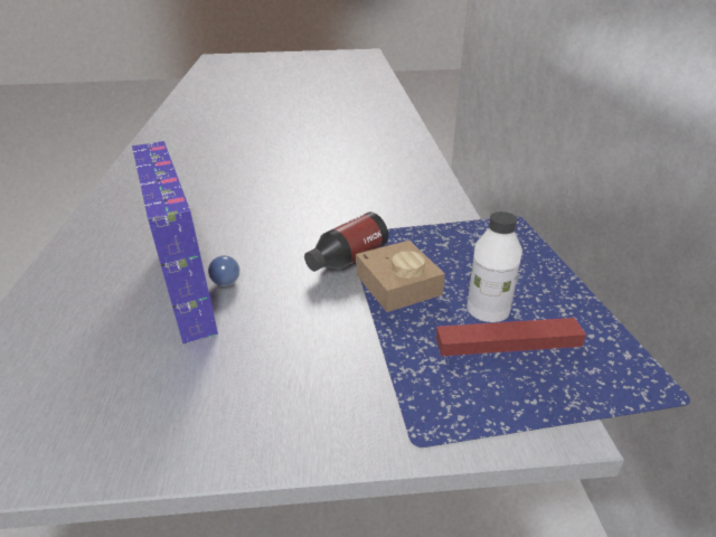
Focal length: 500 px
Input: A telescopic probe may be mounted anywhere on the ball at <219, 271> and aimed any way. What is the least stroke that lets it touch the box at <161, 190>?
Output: about 11 mm
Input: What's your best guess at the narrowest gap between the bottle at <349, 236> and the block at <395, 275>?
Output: about 8 mm
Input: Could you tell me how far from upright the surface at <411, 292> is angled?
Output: about 0 deg
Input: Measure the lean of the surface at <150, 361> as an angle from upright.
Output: about 90 deg
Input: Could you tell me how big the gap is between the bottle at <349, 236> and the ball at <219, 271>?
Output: about 89 mm
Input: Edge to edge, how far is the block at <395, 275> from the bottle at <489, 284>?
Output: about 35 mm
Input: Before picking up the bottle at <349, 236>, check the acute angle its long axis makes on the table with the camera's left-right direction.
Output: about 44 deg
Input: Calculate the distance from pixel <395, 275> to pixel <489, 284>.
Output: about 121 mm
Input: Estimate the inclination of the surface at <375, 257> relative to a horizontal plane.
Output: about 0 deg
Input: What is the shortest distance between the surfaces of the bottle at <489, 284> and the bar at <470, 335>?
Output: about 23 mm
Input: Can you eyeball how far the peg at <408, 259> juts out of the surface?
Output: about 15 mm
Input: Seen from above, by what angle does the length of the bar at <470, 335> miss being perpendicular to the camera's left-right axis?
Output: about 86 deg
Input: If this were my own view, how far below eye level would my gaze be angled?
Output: about 34 deg
